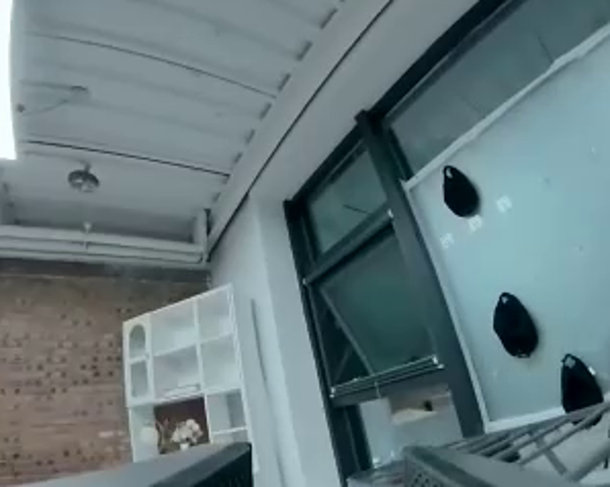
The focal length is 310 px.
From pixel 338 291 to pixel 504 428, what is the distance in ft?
4.230

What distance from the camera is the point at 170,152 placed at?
2219 mm

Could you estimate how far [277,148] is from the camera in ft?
6.920

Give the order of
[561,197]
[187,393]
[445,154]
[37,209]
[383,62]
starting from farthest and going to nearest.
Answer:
[37,209]
[187,393]
[383,62]
[445,154]
[561,197]

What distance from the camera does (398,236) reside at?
150.0cm

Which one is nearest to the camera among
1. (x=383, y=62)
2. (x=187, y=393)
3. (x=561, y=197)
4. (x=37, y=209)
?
(x=561, y=197)

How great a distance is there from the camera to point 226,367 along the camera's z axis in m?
1.840

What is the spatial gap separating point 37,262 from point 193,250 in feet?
4.593

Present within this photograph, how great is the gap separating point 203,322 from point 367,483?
1622 mm

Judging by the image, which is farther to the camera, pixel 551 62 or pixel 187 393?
pixel 187 393

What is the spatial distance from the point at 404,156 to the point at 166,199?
1.975 meters

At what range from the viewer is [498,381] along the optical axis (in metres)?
1.041

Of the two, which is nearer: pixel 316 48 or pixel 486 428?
pixel 486 428

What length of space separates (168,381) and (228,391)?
530 mm

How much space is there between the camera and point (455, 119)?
1.478 metres

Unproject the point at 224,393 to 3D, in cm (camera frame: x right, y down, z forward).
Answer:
(-51.7, 92.5, 175.6)

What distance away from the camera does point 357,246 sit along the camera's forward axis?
5.856 ft

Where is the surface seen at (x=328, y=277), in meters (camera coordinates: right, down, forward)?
(0.158, 0.224, 2.071)

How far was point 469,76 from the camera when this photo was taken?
4.669 feet

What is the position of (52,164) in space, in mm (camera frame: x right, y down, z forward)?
(-1846, -638, 1950)

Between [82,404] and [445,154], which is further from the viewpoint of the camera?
[82,404]

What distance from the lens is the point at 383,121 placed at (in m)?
1.879

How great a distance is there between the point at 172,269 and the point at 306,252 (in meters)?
1.432
